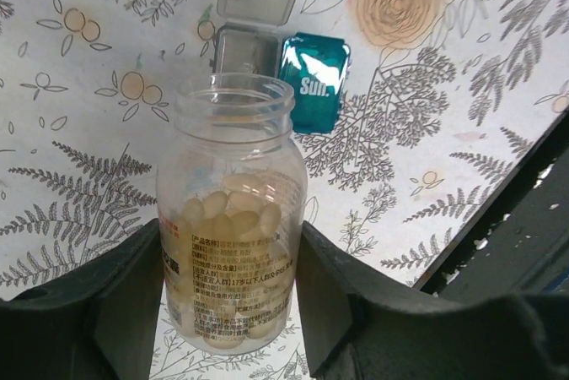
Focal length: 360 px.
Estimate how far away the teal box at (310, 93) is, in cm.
14.7
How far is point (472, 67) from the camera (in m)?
0.176
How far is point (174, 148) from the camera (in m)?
0.110
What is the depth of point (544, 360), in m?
0.033
